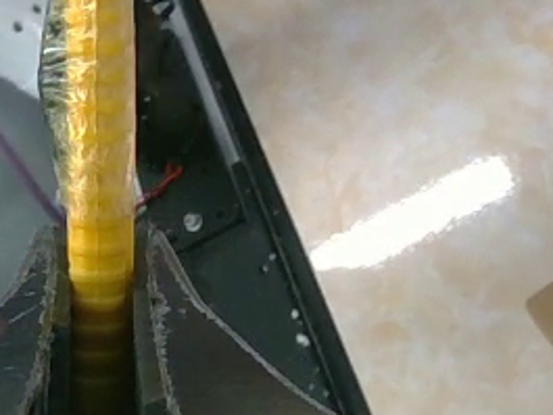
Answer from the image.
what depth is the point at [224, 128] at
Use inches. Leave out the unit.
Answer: 24.9
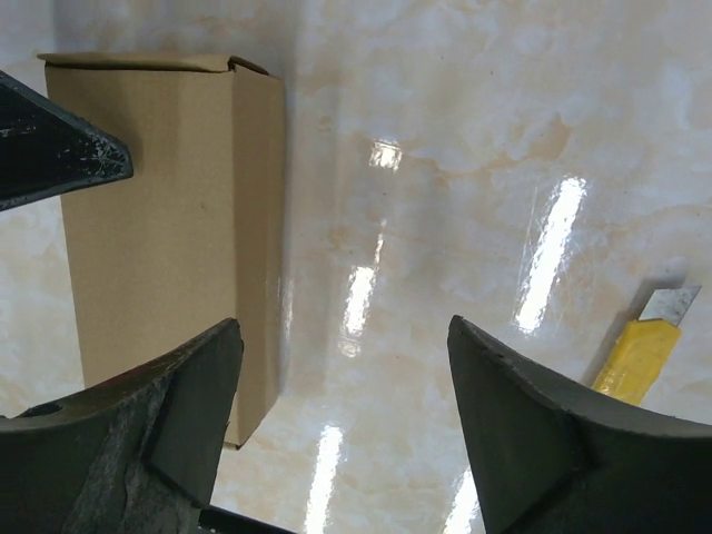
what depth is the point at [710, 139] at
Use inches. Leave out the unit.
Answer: 7.4
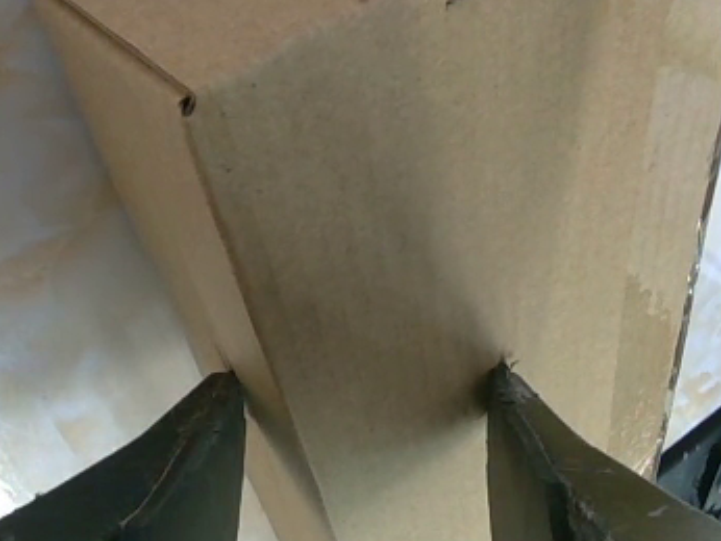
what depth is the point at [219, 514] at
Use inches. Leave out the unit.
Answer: 4.6
